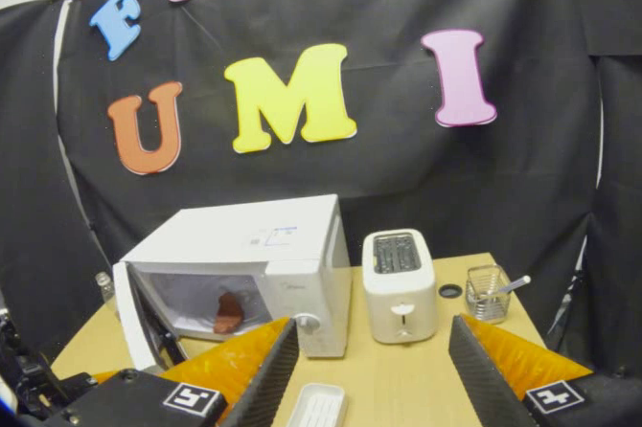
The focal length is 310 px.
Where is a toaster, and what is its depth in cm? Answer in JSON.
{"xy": [398, 285], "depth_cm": 48.6}
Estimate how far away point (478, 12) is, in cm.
67.7
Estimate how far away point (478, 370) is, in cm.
9.6
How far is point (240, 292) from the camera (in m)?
0.618
